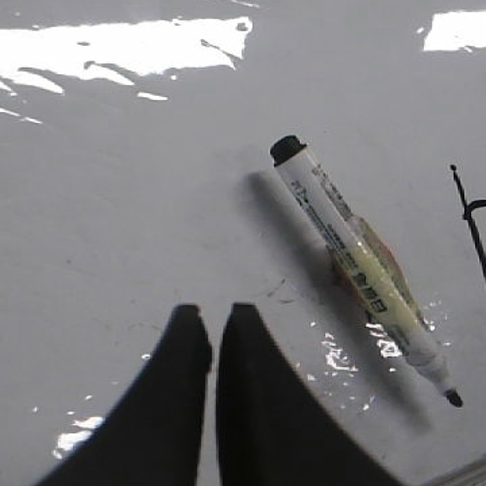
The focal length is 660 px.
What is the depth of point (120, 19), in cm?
27.1
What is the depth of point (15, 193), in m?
0.235
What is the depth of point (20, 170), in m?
0.238
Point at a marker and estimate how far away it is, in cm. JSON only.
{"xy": [367, 265], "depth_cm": 25.6}
